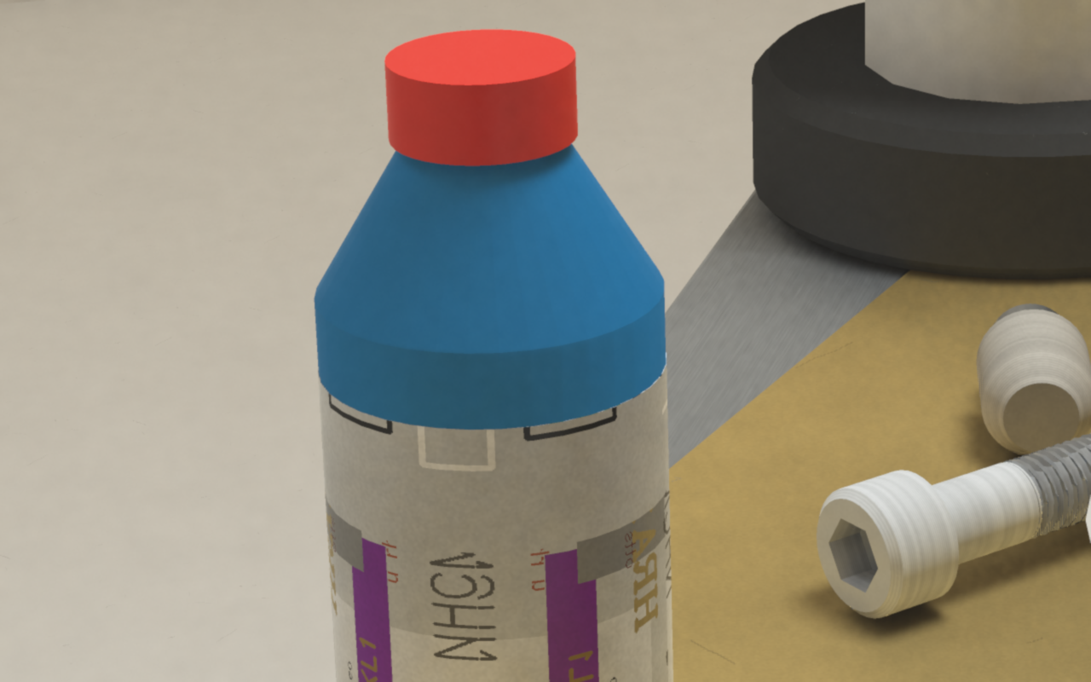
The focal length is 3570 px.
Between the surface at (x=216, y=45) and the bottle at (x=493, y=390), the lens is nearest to the bottle at (x=493, y=390).
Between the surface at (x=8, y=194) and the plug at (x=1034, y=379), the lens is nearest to the plug at (x=1034, y=379).
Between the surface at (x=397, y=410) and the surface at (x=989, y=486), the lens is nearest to the surface at (x=397, y=410).
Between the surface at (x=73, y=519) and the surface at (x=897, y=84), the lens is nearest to the surface at (x=897, y=84).
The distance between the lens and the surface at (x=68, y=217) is 282.9 cm.
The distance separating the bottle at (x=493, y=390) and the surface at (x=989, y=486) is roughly 14.8 cm.
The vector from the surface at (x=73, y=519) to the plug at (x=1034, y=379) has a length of 162.1 cm.
